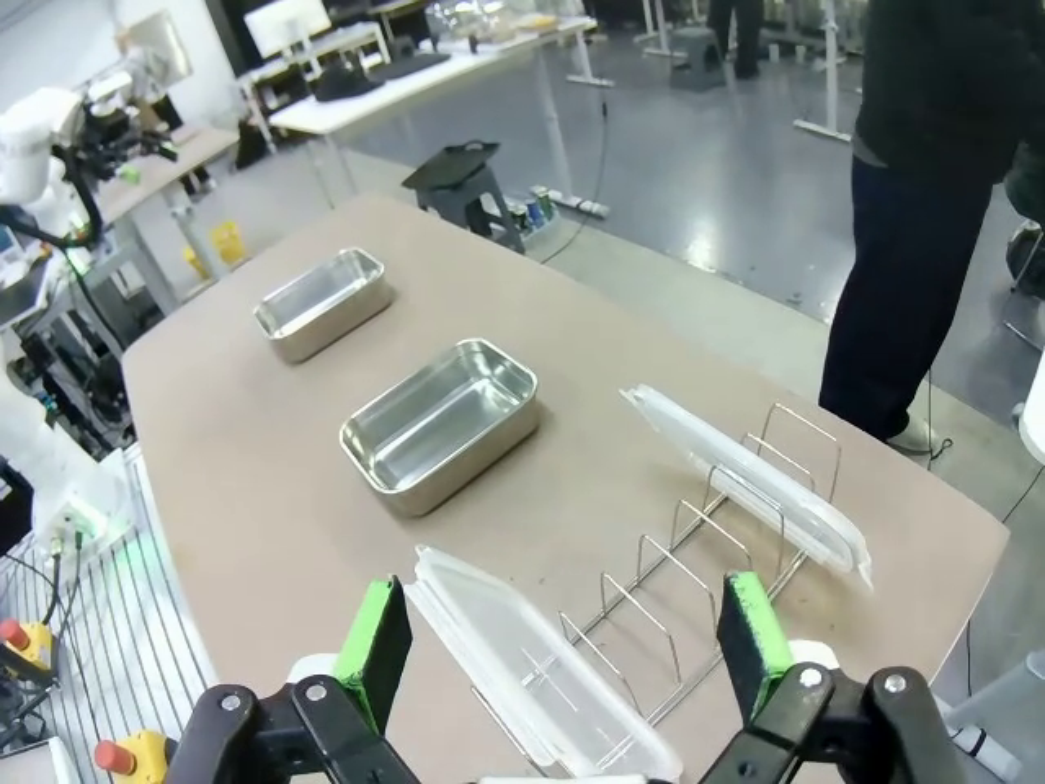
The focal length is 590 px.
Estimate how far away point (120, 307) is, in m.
2.284
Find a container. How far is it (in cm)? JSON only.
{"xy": [418, 441], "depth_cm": 61.5}
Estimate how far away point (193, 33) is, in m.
4.399
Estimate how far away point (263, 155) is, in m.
4.614
